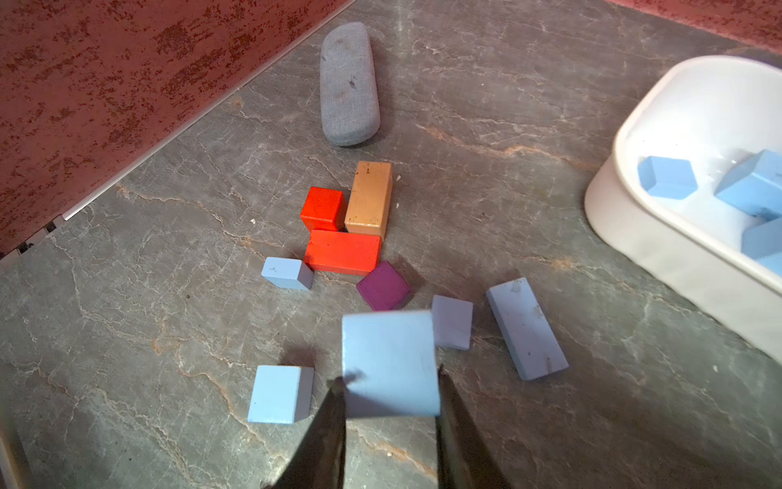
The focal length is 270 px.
- Which side of the light blue building block at column 536, row 352, left or right in the camera view, faces away from the matte sky-blue cube at column 286, row 272?
A: left B: right
- B
- Measuring sideways from the white plastic tub at column 707, row 117, which edge of the frame, right or left, could a ruler reach only in the longest distance?
A: left B: right
- A
- Going by the picture, should the light blue building block at column 536, row 352 be shifted right or left to make it more off-centre?
A: left B: right
- B
- If a scanner read this picture from top to bottom, which of the light blue building block at column 536, row 352 or the yellow wooden brick at column 370, row 194 would get scanned first?
A: the light blue building block B: the yellow wooden brick
- B
- Sweeping upward from the bottom border of the picture, would the light blue building block at column 536, row 352 be reached after the matte sky-blue cube at column 286, row 272?
A: no B: yes
- A
